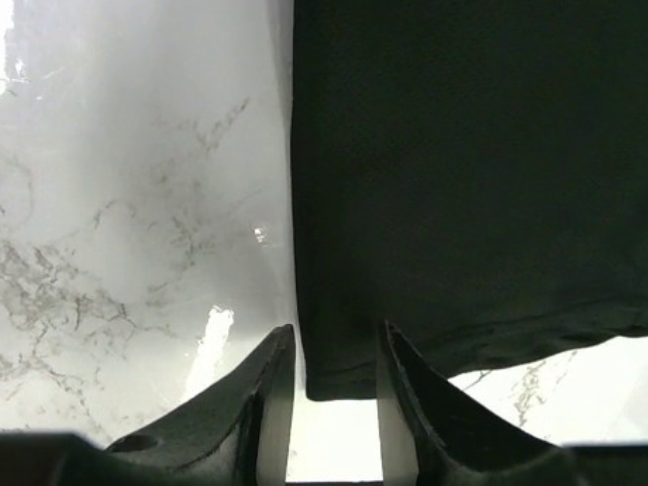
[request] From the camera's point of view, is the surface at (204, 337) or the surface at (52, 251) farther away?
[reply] The surface at (204, 337).
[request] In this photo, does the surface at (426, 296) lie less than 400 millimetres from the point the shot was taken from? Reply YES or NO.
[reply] YES.
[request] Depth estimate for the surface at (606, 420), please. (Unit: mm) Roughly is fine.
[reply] 231 millimetres.
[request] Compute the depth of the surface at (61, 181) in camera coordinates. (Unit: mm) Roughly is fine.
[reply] 117 millimetres.
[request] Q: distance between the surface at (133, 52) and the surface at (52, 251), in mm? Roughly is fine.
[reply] 49 millimetres.
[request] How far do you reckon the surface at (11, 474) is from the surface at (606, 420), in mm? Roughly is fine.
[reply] 252 millimetres.
